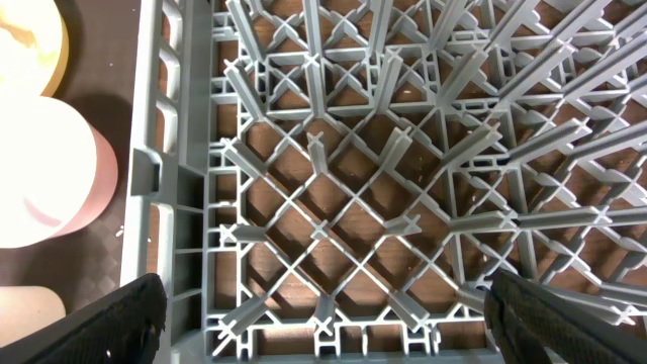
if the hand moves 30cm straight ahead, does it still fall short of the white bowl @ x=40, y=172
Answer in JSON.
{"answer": false}
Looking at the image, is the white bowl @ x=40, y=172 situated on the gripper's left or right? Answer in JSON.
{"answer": "left"}
